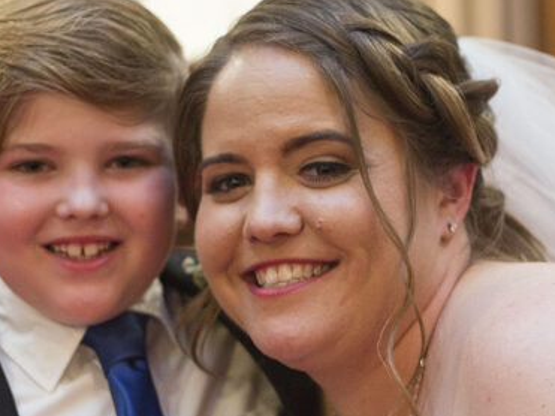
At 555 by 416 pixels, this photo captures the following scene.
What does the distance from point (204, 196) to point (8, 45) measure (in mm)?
390

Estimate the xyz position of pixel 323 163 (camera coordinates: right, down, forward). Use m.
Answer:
(0.06, -0.06, 1.82)

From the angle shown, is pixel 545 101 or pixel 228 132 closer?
pixel 228 132

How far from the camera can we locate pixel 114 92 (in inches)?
79.1

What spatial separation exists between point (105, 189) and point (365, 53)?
0.47 metres

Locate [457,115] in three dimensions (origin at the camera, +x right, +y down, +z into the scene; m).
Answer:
(0.24, -0.12, 1.83)

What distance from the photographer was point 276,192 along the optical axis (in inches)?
71.5

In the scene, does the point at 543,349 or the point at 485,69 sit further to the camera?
the point at 485,69

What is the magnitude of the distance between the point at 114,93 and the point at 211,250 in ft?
1.00

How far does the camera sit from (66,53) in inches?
78.7

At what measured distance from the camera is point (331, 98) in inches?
70.8

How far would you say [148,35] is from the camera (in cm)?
210

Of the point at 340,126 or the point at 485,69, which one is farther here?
the point at 485,69

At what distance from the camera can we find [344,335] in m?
1.84

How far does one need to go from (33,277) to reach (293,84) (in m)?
0.51

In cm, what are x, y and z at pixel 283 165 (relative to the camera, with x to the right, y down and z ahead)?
(1, -6, 182)

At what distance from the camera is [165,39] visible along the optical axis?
7.04 feet

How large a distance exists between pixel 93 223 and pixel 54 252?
76 millimetres

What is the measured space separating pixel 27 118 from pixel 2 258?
21 centimetres

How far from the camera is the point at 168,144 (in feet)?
6.86

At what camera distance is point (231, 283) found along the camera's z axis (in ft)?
6.25
